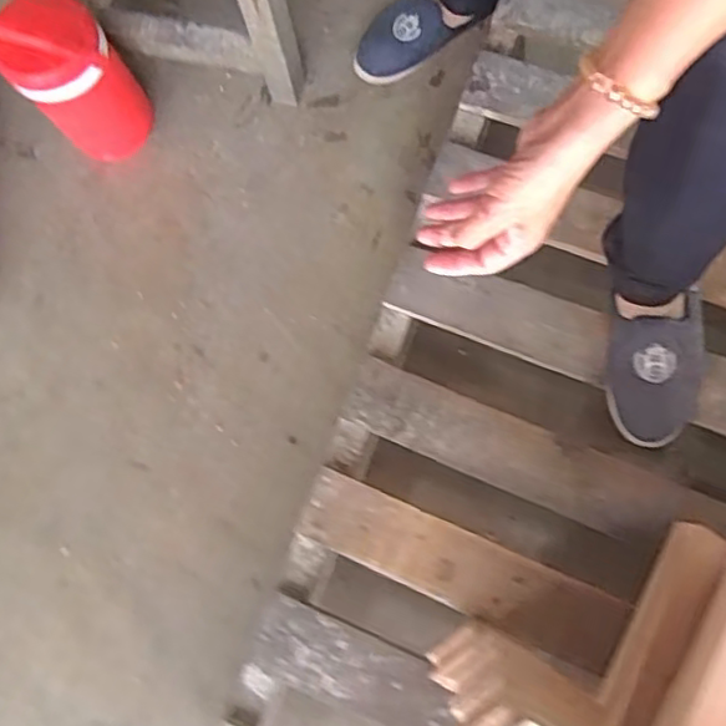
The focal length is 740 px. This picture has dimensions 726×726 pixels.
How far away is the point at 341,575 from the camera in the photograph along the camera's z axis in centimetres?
93.8

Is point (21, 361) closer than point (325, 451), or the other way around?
point (325, 451)

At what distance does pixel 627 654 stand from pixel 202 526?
476 mm

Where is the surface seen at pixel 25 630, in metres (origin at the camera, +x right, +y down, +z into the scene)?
(-0.385, 0.298, 0.887)

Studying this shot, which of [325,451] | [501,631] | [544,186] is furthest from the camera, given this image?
[325,451]

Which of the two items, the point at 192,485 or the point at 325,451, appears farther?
the point at 192,485

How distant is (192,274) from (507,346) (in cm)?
41.1

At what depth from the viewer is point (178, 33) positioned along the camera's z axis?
892 mm

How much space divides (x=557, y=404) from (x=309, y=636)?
0.377m

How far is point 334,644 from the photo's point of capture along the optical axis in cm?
78.1

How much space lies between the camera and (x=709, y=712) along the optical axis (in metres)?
0.554

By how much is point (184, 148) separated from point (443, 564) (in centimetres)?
61.7

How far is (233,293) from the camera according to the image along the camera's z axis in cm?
94.9

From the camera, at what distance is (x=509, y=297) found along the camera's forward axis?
0.821 metres

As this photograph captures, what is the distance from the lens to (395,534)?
31.01 inches

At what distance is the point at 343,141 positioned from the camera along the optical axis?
97.6cm

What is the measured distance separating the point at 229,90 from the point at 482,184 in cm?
59.7

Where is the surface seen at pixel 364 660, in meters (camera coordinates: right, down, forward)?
(0.000, 0.286, 0.780)

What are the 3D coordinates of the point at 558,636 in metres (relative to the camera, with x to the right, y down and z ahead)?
(0.185, 0.255, 0.760)

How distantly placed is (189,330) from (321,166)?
0.278 m

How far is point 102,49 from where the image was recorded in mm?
803

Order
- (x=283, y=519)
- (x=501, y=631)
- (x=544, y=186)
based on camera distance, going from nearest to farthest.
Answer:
(x=544, y=186) < (x=501, y=631) < (x=283, y=519)

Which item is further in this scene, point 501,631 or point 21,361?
point 21,361
